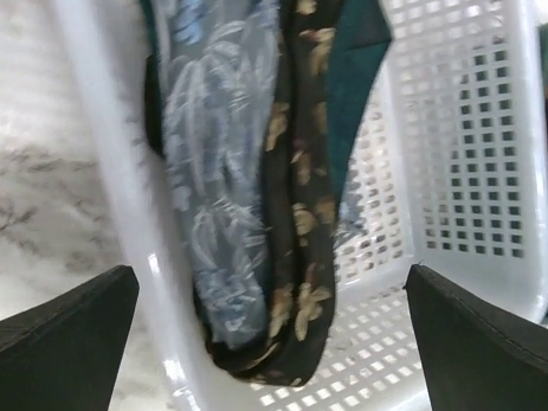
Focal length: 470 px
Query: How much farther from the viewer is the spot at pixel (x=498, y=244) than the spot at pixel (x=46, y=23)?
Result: 60 mm
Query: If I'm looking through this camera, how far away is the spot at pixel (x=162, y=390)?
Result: 311 mm
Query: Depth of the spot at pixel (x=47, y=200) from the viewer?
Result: 272 mm
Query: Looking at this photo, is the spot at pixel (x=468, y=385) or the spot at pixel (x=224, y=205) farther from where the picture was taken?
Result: the spot at pixel (x=224, y=205)
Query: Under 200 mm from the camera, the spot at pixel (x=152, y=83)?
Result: no
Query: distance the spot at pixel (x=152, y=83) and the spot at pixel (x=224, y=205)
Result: 97 mm
